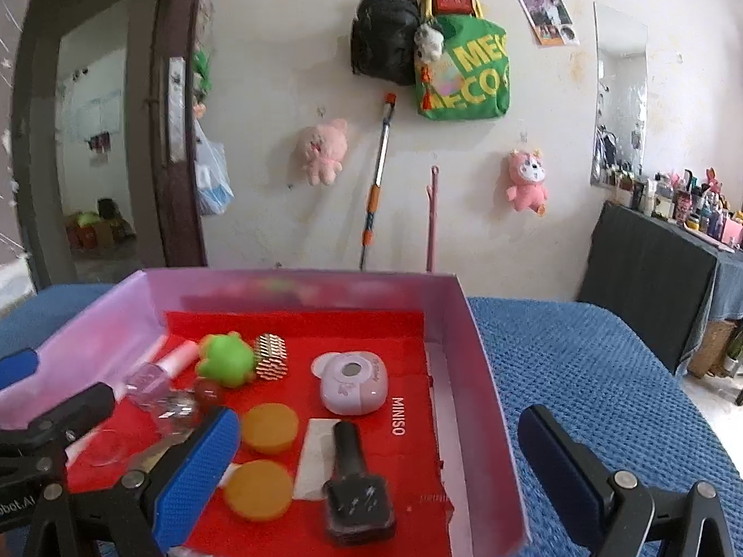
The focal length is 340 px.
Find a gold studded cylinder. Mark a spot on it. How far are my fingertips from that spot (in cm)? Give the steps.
Where the fingertips would meet: at (380, 404), depth ≈ 12.9 cm
Gold studded cylinder: at (271, 352), depth ≈ 25.2 cm
Ahead = object depth − fingertip depth = 25.2 − 12.9 = 12.3 cm
Right of the fingertips ≈ -8.3 cm
Down from the fingertips ≈ -0.5 cm
Total distance = √(ahead² + right² + down²) = √(12.3² + (-8.3)² + (-0.5)²) = 14.8 cm
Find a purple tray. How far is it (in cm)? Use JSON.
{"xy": [121, 330], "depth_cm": 25.9}
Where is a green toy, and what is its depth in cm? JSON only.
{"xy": [228, 362], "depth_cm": 23.4}
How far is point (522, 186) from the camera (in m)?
1.099
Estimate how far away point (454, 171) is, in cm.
115.6
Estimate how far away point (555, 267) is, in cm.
132.3
